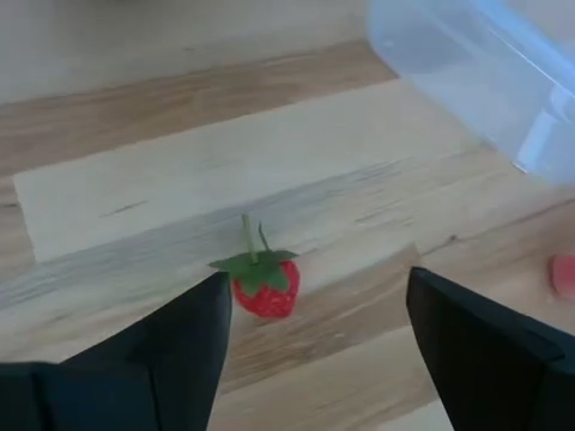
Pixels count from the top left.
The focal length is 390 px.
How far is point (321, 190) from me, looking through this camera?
208 millimetres.

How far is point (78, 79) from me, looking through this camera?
190 millimetres.

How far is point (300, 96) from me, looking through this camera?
210 millimetres.

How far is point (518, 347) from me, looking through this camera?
62 millimetres.

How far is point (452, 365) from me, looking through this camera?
82 millimetres.

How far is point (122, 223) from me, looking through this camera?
188 millimetres.

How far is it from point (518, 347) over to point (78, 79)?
210 millimetres.

